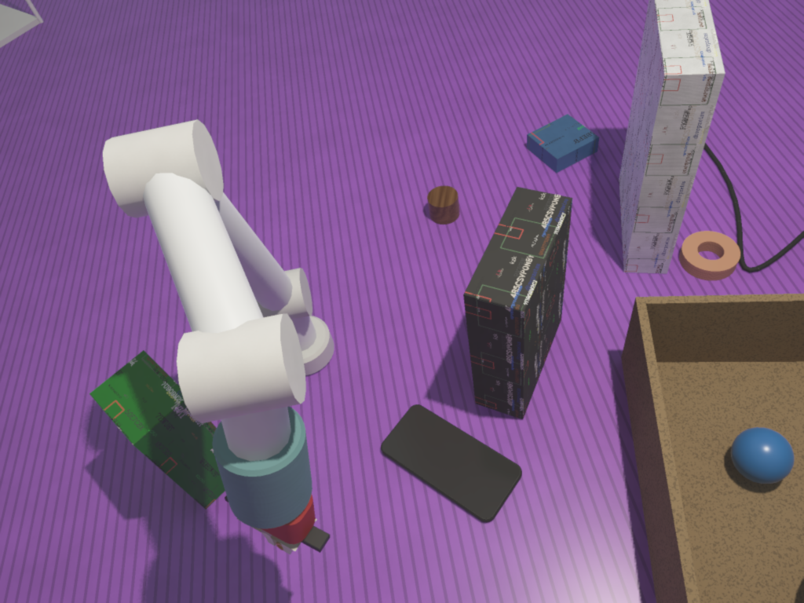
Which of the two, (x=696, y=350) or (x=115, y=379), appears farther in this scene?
(x=696, y=350)

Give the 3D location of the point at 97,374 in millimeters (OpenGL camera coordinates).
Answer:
(-415, -99, -865)

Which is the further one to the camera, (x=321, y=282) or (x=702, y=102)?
(x=321, y=282)

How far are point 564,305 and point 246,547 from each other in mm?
481

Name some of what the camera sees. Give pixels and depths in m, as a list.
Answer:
- box (517,300): 0.574 m

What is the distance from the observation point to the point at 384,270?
904 millimetres

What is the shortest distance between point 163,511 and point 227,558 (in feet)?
0.336

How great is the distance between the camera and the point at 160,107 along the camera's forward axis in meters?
1.242

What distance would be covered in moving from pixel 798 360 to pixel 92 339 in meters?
0.912

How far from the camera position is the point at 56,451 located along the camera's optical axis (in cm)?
80.0

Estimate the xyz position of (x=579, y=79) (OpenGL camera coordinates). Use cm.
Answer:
(30.8, 38.6, -110.5)

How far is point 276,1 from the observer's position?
143.7 cm

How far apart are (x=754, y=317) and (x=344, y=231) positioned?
56.0 cm

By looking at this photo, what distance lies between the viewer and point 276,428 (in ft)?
1.373

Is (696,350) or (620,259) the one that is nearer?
(696,350)

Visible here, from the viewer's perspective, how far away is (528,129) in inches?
41.08

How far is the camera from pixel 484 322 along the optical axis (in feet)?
1.998

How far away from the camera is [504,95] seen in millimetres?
1108
